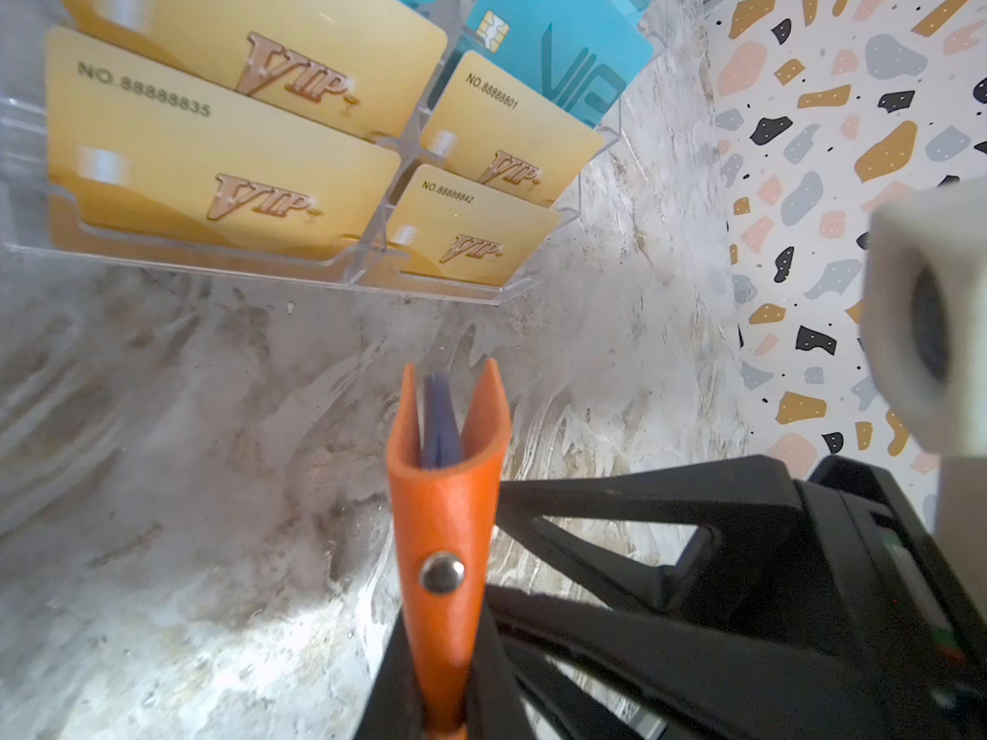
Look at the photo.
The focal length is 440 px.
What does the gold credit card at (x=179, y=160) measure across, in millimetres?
The real-world width of the gold credit card at (x=179, y=160) is close to 45 mm.
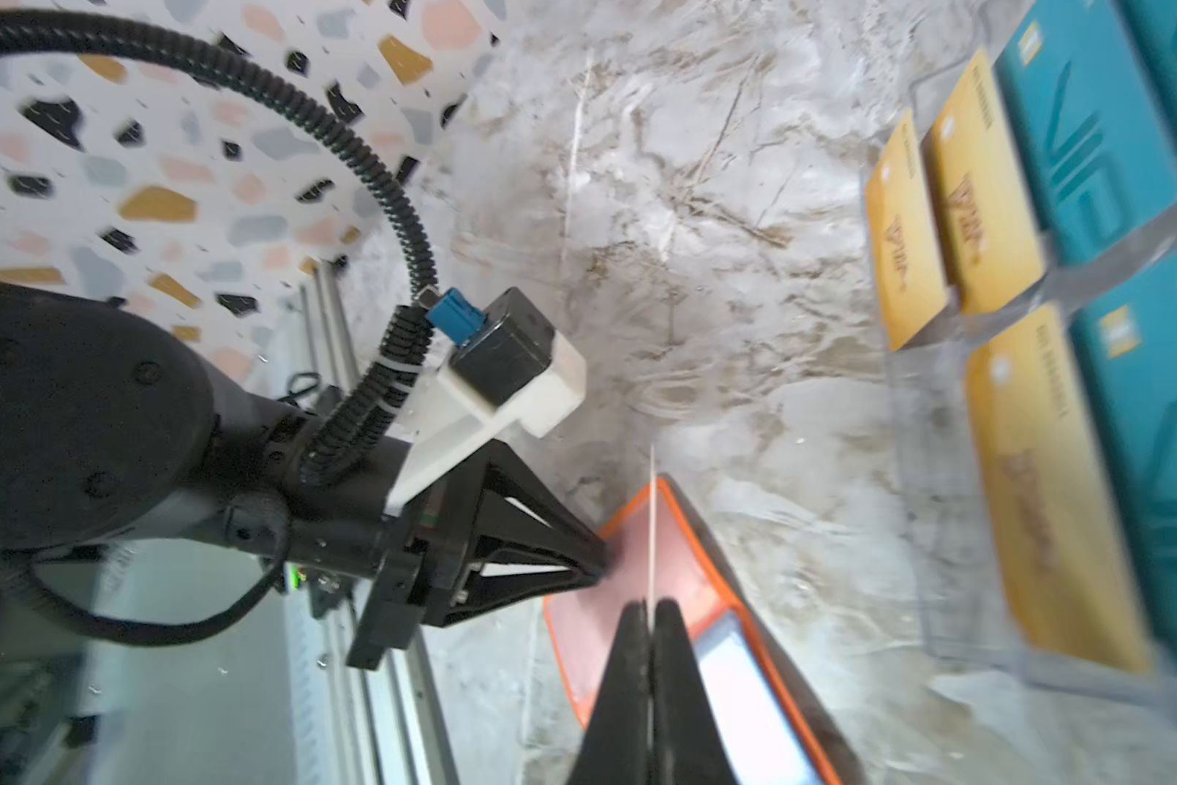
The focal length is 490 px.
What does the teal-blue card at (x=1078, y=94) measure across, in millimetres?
The real-world width of the teal-blue card at (x=1078, y=94) is close to 40 mm.
